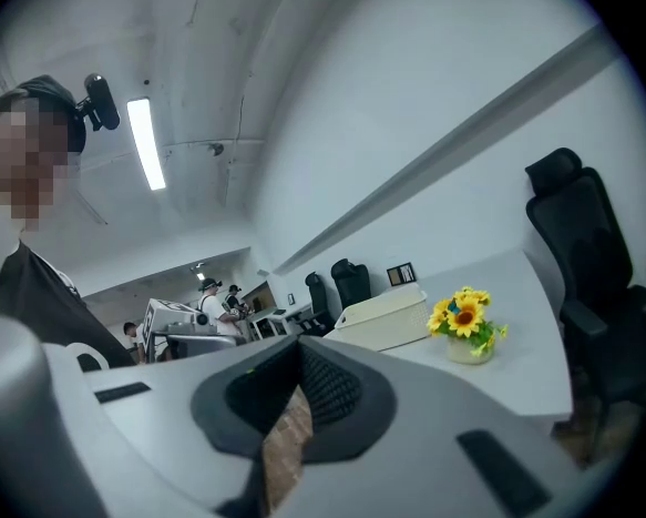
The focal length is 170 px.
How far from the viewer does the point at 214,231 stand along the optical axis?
8.792 ft

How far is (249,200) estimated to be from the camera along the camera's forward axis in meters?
2.866

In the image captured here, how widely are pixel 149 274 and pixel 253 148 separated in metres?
2.611

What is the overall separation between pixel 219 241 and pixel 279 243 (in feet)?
4.127

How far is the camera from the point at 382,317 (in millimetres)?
548

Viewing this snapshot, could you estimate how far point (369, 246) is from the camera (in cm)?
147.4

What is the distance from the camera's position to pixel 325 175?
1395 millimetres

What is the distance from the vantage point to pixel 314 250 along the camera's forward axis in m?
2.120

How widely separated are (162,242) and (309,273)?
2584 mm

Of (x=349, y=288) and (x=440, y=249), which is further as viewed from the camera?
(x=349, y=288)

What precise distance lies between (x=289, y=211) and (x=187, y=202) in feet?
6.797

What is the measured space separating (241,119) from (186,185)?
4.800 ft

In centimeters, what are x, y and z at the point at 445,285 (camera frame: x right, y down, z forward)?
(69.0, 14.9, 83.7)

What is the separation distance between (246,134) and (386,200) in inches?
74.44

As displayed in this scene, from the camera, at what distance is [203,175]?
204.2 centimetres

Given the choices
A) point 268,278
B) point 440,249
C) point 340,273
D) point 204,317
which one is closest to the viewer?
point 204,317

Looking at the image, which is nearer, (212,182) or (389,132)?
(389,132)

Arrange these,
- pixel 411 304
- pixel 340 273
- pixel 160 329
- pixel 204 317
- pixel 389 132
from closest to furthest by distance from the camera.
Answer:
pixel 160 329 → pixel 204 317 → pixel 411 304 → pixel 389 132 → pixel 340 273

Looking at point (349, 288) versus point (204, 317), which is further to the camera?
point (349, 288)

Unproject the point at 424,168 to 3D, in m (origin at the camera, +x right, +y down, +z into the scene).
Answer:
(0.668, -0.575, 0.926)

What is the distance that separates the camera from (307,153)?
4.796 feet

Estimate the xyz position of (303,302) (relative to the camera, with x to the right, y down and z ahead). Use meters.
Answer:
(-0.336, 0.744, 2.806)

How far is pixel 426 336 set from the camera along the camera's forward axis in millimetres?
517
